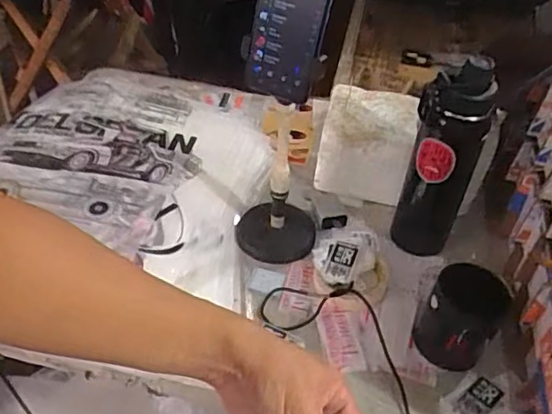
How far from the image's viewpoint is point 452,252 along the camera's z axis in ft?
2.68

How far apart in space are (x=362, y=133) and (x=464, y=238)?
0.740ft

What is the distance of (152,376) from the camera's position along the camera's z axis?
0.62m

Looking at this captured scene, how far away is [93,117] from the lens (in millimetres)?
956

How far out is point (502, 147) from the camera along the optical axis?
2.822 feet

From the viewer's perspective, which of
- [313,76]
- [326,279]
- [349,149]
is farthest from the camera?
[349,149]

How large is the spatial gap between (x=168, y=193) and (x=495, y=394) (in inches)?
19.53

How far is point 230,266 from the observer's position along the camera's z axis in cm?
74.4

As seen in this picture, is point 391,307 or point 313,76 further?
point 391,307

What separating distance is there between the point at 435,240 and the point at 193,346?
1.671 feet

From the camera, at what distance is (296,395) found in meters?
0.40

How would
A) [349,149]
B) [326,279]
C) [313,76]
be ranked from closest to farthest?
[313,76]
[326,279]
[349,149]

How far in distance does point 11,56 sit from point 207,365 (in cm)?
203.2

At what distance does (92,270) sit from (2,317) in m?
0.06

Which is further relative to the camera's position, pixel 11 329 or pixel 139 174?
pixel 139 174

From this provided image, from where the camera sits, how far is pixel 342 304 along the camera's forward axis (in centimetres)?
70.1

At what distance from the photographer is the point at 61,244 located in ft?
1.25

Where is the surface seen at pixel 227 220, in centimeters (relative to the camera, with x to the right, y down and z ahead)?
(-6.9, 1.9, 81.1)

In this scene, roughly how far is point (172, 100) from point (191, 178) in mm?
215

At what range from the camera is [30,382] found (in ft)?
3.09

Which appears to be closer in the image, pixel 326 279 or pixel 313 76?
pixel 313 76

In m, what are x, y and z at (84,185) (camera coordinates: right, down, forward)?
(-0.276, -0.031, 0.821)

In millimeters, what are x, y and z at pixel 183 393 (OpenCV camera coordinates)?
(-103, 208, 636)
